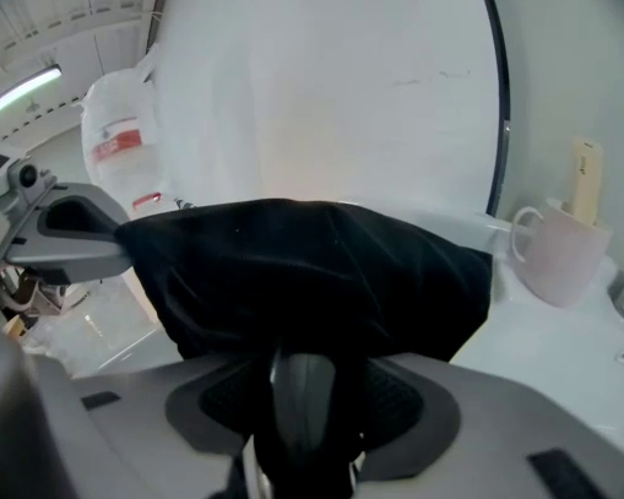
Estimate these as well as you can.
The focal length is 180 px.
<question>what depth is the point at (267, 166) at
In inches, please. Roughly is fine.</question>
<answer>20</answer>
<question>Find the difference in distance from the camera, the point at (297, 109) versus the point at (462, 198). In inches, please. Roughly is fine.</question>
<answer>5</answer>
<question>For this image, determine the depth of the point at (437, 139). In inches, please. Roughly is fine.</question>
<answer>8</answer>
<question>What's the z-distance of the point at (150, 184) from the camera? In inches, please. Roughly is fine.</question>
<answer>20</answer>
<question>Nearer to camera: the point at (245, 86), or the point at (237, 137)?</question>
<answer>point at (245, 86)</answer>
